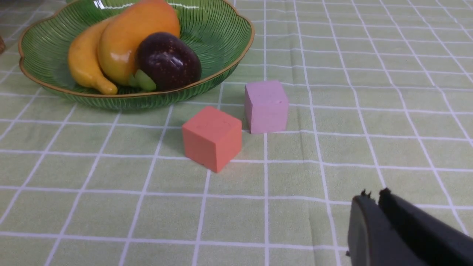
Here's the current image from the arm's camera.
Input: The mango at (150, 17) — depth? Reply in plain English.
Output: The camera sees the mango at (150, 17) at a depth of 36.0 cm.
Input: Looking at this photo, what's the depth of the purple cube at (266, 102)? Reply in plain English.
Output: The purple cube at (266, 102) is at a depth of 29.7 cm.
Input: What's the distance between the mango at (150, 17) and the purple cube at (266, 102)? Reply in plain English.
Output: Between the mango at (150, 17) and the purple cube at (266, 102), the distance is 16.8 cm.
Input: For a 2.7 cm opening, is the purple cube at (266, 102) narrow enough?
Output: No
